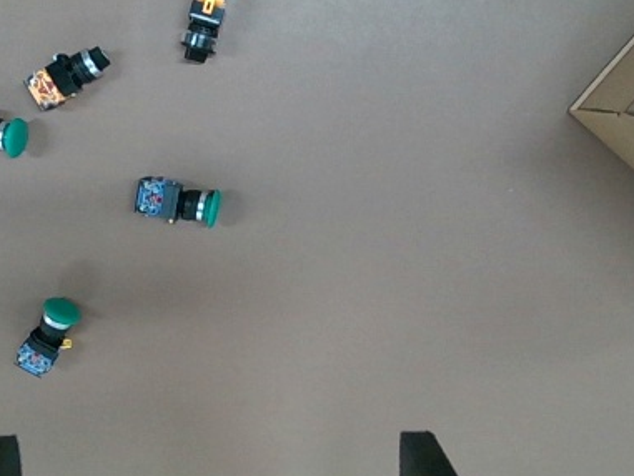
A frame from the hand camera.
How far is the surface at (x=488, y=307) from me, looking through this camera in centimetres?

Close to 69cm.

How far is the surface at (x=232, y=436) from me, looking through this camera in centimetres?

Approximately 70cm.

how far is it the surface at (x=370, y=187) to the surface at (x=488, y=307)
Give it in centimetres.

About 18cm, straight-line.

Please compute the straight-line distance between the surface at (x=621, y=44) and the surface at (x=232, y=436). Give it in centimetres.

I'd say 56cm.

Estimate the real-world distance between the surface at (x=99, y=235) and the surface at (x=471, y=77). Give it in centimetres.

They're about 40cm apart.

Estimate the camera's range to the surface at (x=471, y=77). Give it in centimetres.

63cm or so.

